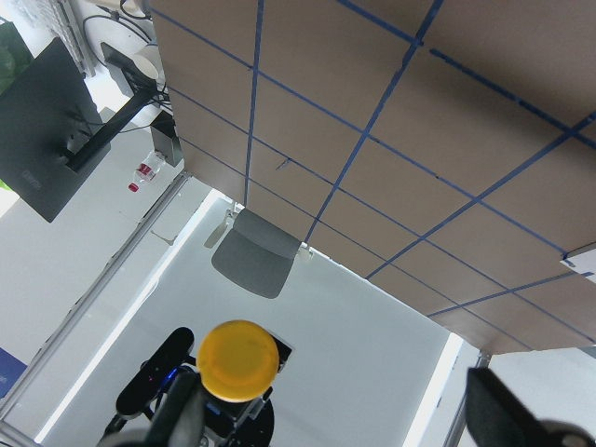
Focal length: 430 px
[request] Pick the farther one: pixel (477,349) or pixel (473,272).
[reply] Pixel (477,349)
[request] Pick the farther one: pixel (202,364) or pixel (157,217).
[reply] Pixel (157,217)
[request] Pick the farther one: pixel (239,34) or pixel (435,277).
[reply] Pixel (435,277)
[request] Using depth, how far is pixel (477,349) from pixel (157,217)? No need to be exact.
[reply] 47 inches
